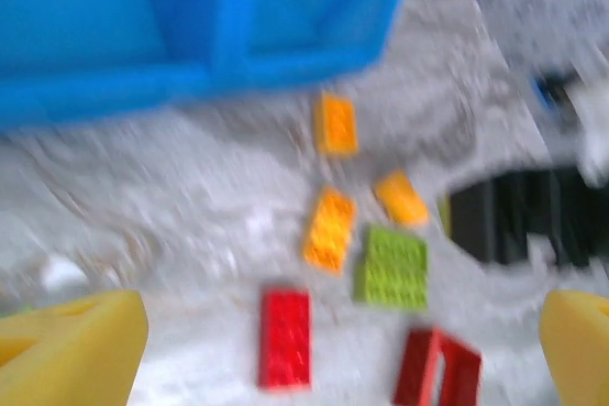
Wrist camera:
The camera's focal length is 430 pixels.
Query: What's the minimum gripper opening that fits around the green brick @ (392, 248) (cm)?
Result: 3.1 cm
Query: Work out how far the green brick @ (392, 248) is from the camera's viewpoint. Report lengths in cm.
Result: 37.9 cm
